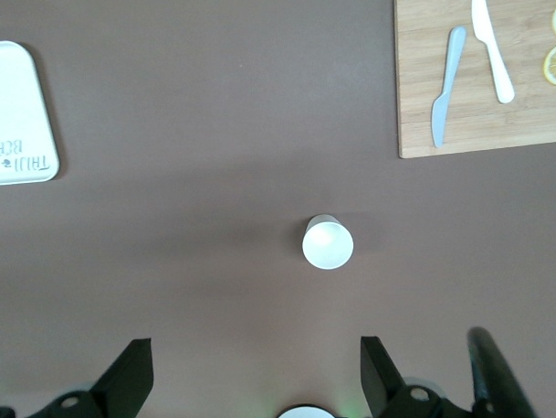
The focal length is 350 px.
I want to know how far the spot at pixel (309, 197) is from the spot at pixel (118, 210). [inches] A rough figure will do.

13 inches

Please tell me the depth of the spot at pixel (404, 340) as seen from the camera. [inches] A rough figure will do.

26 inches

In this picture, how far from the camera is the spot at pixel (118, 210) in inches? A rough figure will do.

25 inches

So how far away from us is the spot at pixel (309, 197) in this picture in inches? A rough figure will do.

24 inches

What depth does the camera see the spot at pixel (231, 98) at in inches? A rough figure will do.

22 inches

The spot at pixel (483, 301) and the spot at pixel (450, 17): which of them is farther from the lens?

the spot at pixel (483, 301)

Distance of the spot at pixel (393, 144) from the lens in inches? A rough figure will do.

23 inches

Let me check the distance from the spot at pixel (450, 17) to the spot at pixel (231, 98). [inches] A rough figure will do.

14 inches

